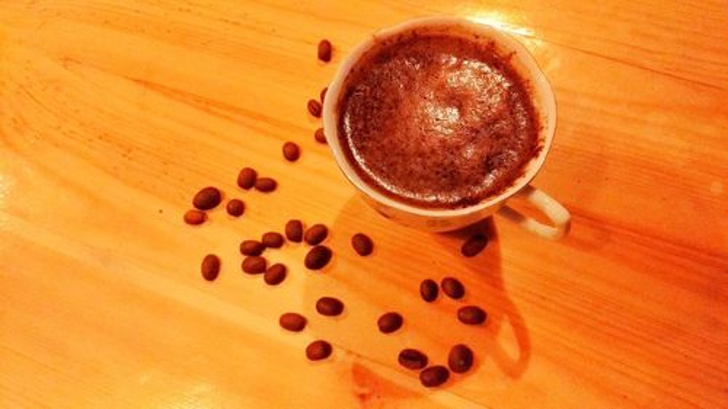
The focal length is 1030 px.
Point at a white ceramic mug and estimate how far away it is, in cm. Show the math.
Pixel: (492, 201)
Edges: (344, 61), (568, 219)
Size in pixels = √((568 − 344)² + (219 − 61)²) = 274 px
True size ≈ 9.9 cm
Depth = focal length × true size ÷ size in pixels = 1030 × 9.9 ÷ 274 = 37.2 cm
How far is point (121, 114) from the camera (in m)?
0.454
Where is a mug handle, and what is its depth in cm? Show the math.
Pixel: (545, 208)
Edges: (503, 205), (570, 226)
Size in pixels = √((570 − 503)² + (226 − 205)²) = 70 px
True size ≈ 2.5 cm
Depth = focal length × true size ÷ size in pixels = 1030 × 2.5 ÷ 70 = 36.8 cm
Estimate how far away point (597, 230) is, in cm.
41.3
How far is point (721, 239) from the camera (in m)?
0.407
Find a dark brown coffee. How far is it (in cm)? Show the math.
Pixel: (437, 120)
Edges: (339, 102), (537, 136)
Size in pixels = √((537 − 339)² + (136 − 102)²) = 201 px
True size ≈ 7.6 cm
Depth = focal length × true size ÷ size in pixels = 1030 × 7.6 ÷ 201 = 38.9 cm
